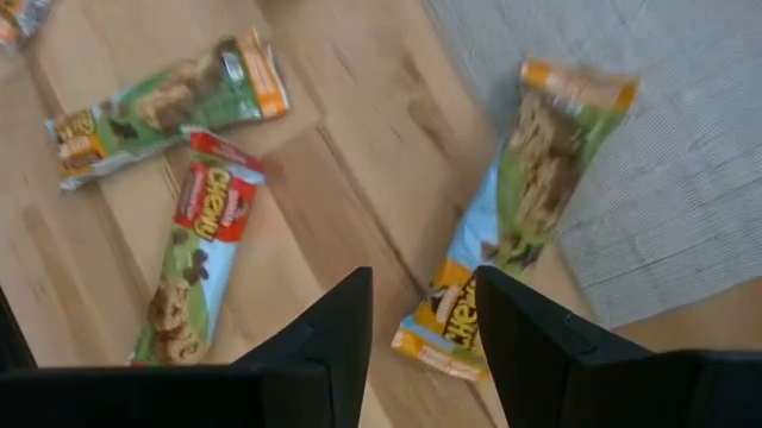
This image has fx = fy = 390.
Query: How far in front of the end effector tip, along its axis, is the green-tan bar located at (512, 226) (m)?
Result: Approximately 0.039 m.
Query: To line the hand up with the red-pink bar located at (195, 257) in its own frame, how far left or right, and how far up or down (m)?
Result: Move the gripper 0.099 m left and 0.024 m down.
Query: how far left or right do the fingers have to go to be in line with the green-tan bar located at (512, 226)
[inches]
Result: I'd say 1.4 in right.
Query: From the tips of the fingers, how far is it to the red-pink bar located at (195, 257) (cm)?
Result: About 11.9 cm.
